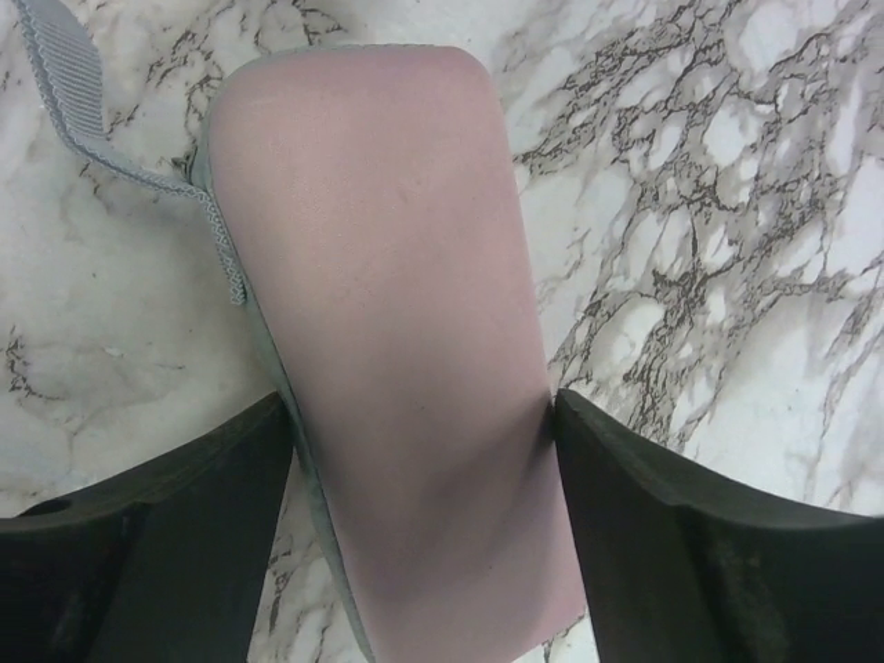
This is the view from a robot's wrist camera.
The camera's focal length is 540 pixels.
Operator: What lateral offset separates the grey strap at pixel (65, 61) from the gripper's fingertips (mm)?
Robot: For the grey strap at pixel (65, 61): 86mm to the left.
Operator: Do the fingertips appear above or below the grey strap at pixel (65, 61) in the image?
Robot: In the image, the fingertips are below the grey strap at pixel (65, 61).
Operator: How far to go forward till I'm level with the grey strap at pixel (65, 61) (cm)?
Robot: About 5cm, forward only.
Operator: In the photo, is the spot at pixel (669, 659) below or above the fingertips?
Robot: The spot at pixel (669, 659) appears below the fingertips in the photo.
